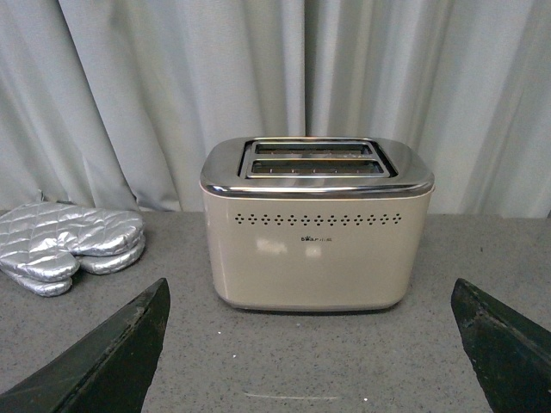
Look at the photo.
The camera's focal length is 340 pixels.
Question: Looking at the picture, what's the actual width of the toaster? No need to be exact. Tell me briefly.
Answer: Just about 9 inches.

